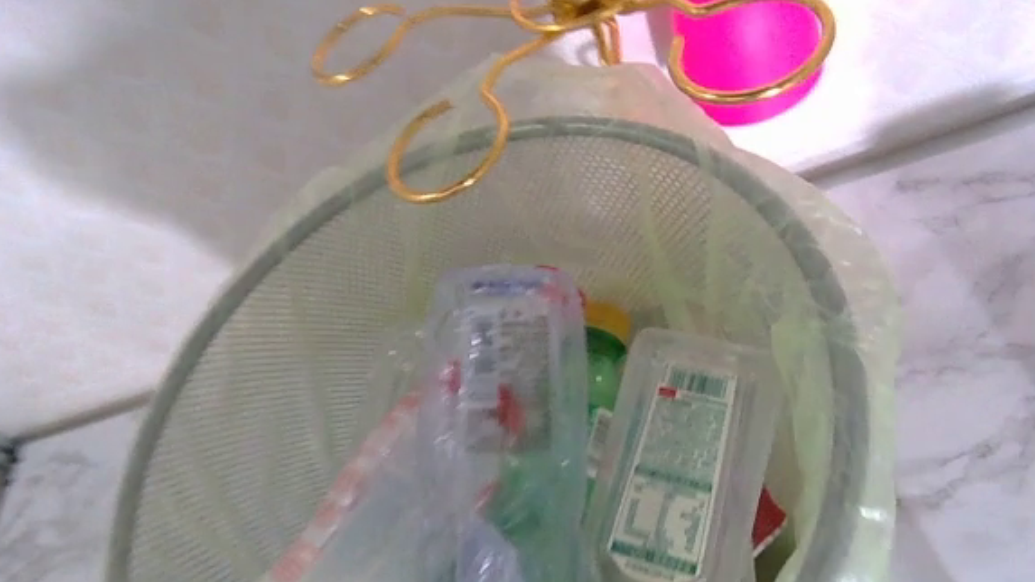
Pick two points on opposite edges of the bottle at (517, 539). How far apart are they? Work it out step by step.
Physical span ≈ 4.8 cm
Edges: (427, 538), (579, 540)
Apparent span = √((579 − 427)² + (540 − 538)²) = 152 px
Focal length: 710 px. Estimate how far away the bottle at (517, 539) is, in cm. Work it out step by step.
Depth = focal length × physical span ÷ apparent span = 710 × 4.8 ÷ 152 = 22.4 cm
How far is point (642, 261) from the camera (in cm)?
30.9
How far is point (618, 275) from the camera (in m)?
0.330
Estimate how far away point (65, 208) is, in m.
0.558
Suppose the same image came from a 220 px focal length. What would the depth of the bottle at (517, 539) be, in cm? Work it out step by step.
Depth = focal length × physical span ÷ apparent span = 220 × 4.8 ÷ 152 = 6.9 cm
